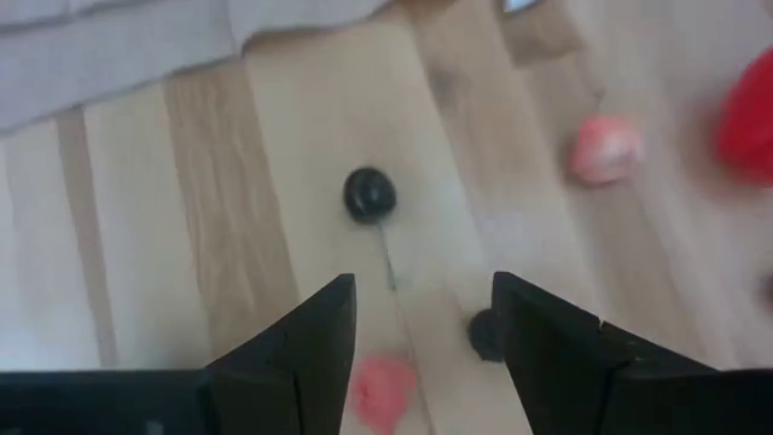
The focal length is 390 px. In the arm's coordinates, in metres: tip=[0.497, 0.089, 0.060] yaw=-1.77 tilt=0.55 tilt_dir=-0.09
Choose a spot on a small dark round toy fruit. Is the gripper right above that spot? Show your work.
Small dark round toy fruit: pixel (368, 187)
Going straight down, the gripper lands at: (420, 288)
Gap right in the image ≈ -0.022 m
Gap up in the image ≈ 0.042 m
Image right, in the arm's axes = (cos(yaw), sin(yaw)) = (cos(-1.77), sin(-1.77)) = (-0.198, -0.980)
Image up, in the arm's axes = (-sin(yaw), cos(yaw)) = (0.980, -0.198)
Move = gap right × image right + gap up × image up = -0.022 × (-0.198, -0.980) + 0.042 × (0.980, -0.198) = (0.046, 0.013) m
New position = tip + move = (0.497, 0.089) + (0.046, 0.013) = (0.543, 0.102) m
Length of the move = √(0.046² + 0.013²) = 0.048 m
Lined up (within 0.02 m)? 0.048 ≥ 0.02, so no
